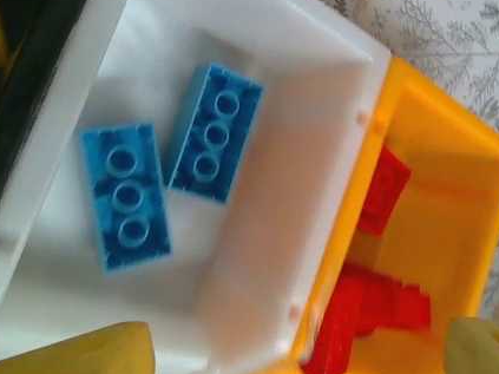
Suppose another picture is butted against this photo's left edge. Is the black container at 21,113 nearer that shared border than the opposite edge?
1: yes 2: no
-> 1
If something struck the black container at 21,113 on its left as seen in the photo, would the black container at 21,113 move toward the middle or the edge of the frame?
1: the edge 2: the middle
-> 2
